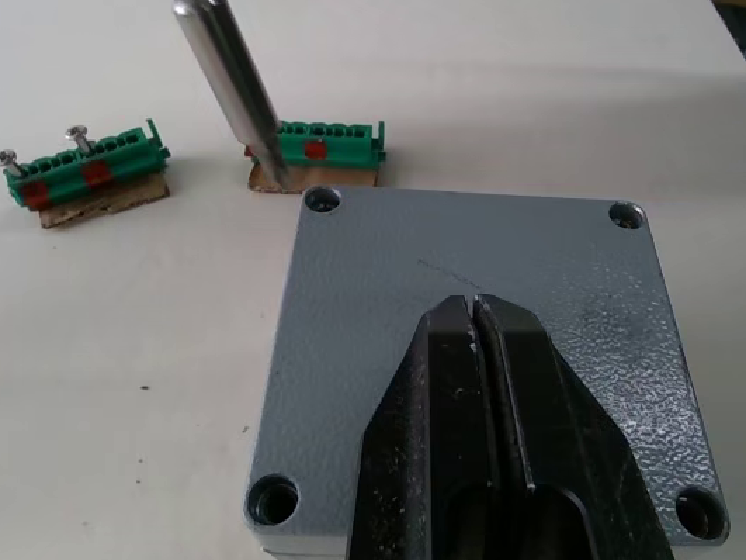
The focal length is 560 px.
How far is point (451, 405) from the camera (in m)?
0.069
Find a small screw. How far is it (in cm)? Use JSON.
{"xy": [6, 159], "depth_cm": 17.0}
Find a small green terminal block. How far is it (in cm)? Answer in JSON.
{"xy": [312, 145], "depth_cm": 19.5}
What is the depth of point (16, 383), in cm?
15.5
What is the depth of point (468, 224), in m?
0.120
